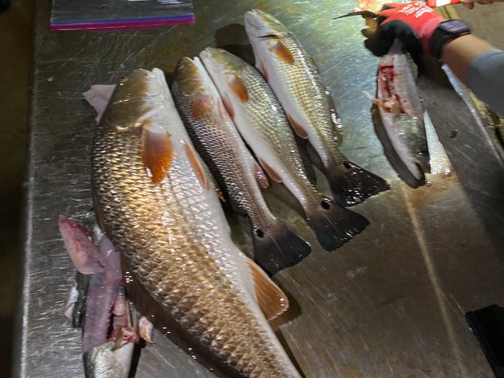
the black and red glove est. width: 0.12 meters
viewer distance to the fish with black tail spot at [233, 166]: 1.14 meters
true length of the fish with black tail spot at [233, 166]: 0.40 meters
